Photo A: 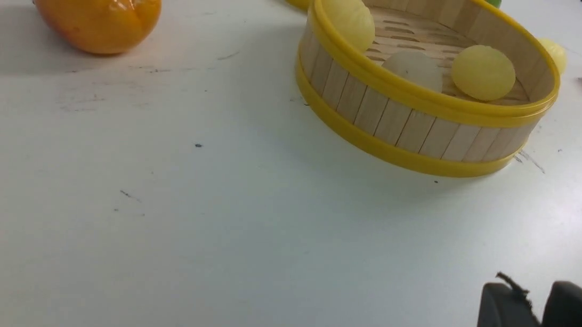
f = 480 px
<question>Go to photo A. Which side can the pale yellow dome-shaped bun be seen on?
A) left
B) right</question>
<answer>B</answer>
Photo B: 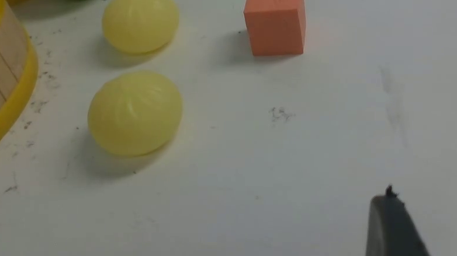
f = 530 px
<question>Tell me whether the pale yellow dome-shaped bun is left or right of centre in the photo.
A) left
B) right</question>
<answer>A</answer>
